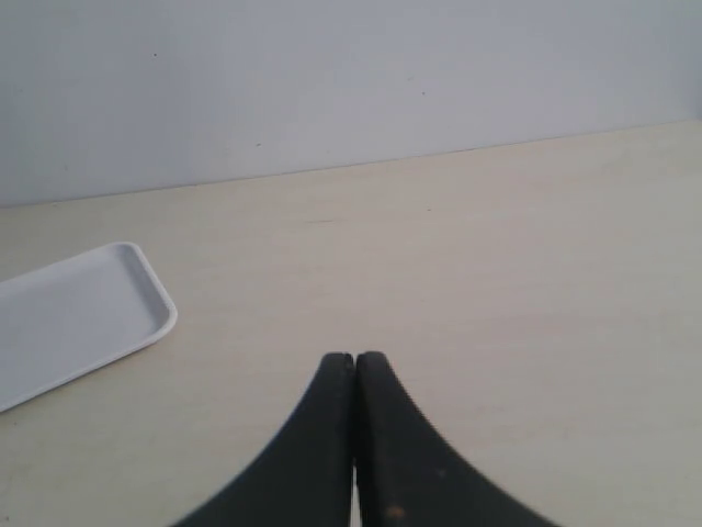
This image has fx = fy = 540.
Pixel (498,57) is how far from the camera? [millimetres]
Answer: 621
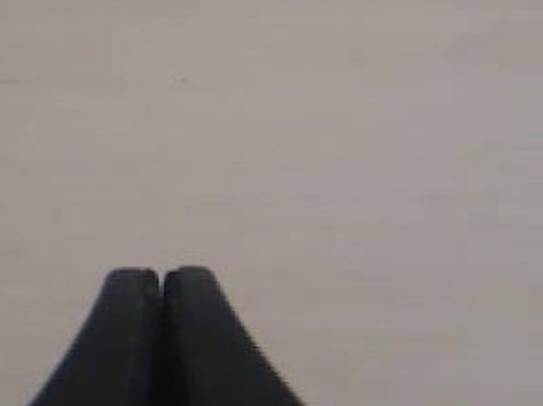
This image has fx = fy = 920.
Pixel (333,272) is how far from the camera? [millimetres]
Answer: 444
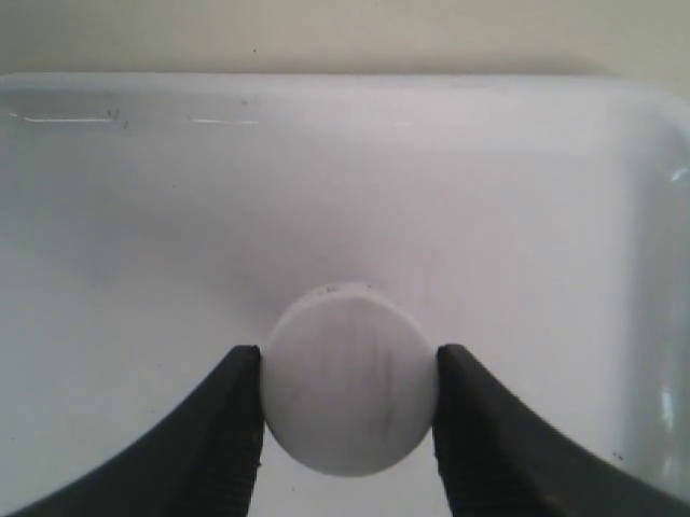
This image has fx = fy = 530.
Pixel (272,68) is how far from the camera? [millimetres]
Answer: 190
